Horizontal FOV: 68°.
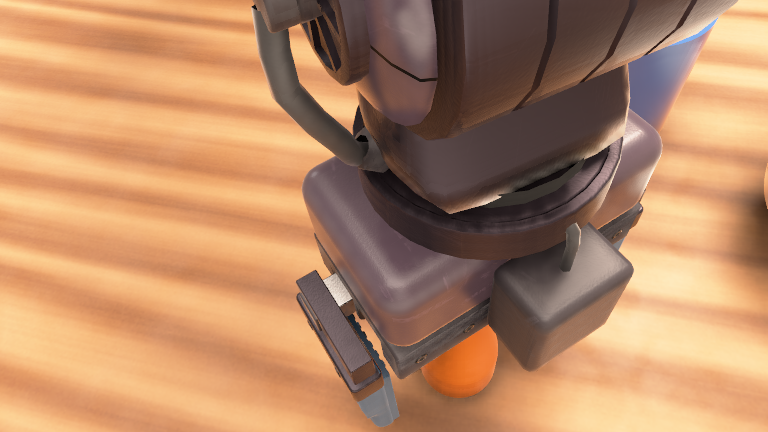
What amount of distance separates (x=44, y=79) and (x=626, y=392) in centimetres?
43.8

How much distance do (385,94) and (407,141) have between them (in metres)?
0.026

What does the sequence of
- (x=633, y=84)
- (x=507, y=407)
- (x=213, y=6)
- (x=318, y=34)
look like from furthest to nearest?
1. (x=213, y=6)
2. (x=633, y=84)
3. (x=507, y=407)
4. (x=318, y=34)

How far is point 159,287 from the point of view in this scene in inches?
12.53

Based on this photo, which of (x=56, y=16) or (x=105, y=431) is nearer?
(x=105, y=431)

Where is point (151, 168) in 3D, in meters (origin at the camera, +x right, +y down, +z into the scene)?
(-0.149, -0.030, 0.368)

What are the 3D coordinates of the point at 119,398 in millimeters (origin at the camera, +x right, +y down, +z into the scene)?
(-131, 91, 285)

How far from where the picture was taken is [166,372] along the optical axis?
0.952ft

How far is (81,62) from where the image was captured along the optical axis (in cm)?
43.3

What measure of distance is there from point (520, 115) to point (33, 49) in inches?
17.92

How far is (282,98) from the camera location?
0.352 feet

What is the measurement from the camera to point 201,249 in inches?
12.99

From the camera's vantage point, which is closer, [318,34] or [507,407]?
[318,34]

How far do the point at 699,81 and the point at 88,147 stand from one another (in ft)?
1.321

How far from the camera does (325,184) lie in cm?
15.9

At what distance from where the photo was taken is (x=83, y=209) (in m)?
0.354

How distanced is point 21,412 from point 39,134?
196mm

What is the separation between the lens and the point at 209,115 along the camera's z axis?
39.0 cm

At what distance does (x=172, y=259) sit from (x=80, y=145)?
0.123m

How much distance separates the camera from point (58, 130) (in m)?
0.394

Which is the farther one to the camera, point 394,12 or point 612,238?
point 612,238

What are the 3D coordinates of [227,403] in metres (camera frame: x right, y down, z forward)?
(-0.076, 0.091, 0.279)

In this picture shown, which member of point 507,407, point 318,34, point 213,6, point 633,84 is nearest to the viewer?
point 318,34
